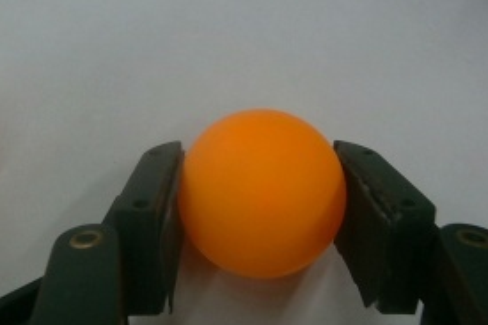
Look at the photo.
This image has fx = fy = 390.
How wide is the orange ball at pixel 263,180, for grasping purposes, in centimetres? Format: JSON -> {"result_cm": 3.4}
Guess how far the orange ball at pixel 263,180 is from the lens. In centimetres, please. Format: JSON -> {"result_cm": 6.9}
